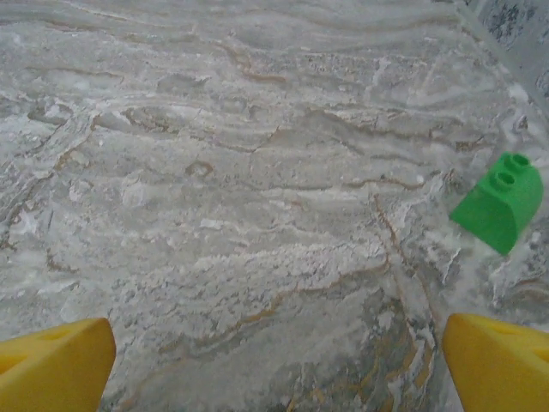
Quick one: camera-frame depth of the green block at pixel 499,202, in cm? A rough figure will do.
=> 15 centimeters
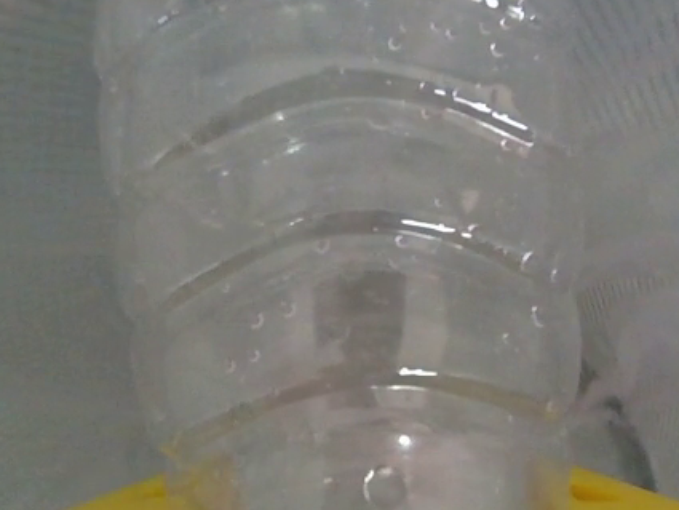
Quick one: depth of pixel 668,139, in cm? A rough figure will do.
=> 36 centimeters
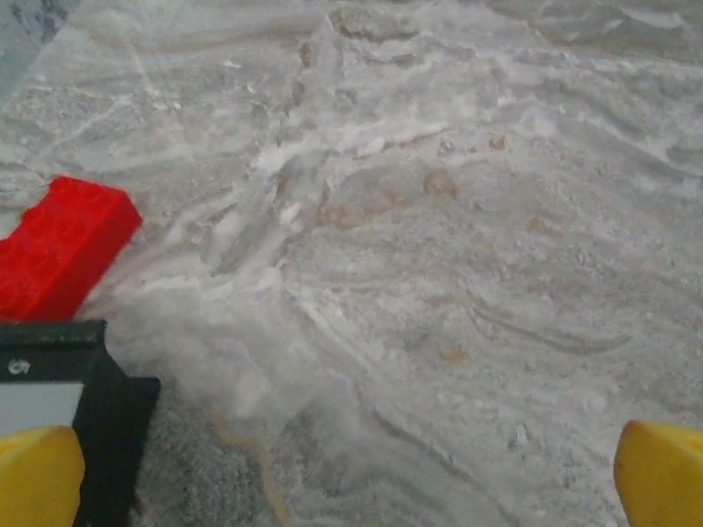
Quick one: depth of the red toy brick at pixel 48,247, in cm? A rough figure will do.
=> 19 centimeters
